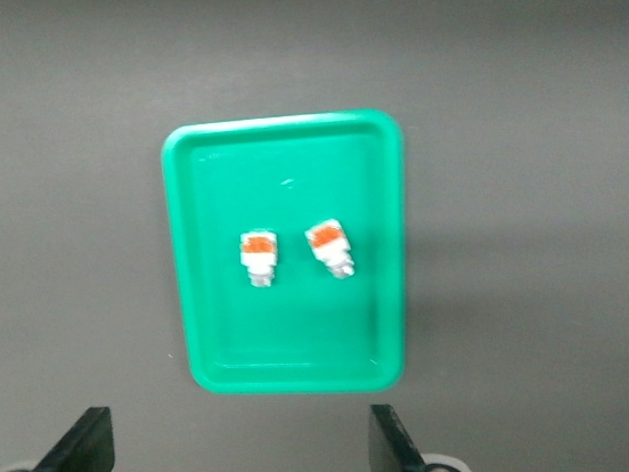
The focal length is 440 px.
Q1. what depth is the green tray near (318, 332) at
(in millimeters) Digits only.
A1. 564

Q2. Tell me the sideways offset of the green tray near (318, 332) relative to the end effector. (in millimeters)
A2. right: 71

